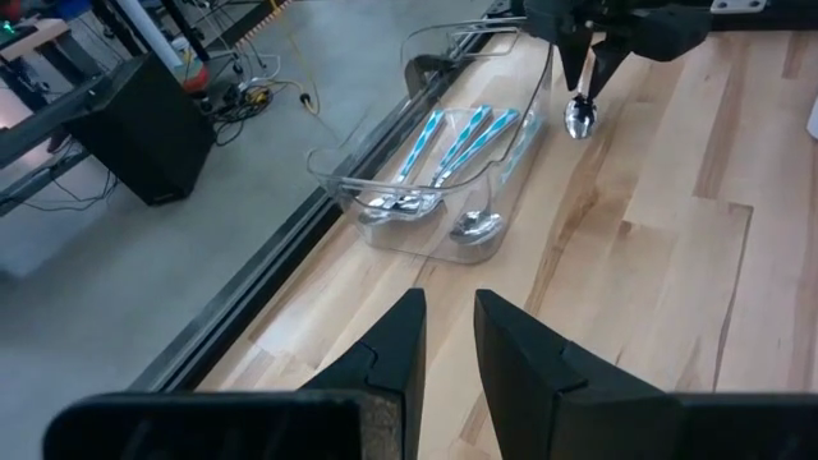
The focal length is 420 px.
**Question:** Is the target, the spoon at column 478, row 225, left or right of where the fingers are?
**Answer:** Pretty sure it's right.

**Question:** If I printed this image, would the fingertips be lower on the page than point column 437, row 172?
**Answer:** Yes.

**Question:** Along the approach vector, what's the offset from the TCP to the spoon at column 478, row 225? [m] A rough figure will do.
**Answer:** It's 0.28 metres.

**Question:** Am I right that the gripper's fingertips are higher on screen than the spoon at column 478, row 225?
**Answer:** No.

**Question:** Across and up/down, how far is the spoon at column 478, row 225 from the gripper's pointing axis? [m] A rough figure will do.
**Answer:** Move 0.05 metres right and 0.07 metres down.

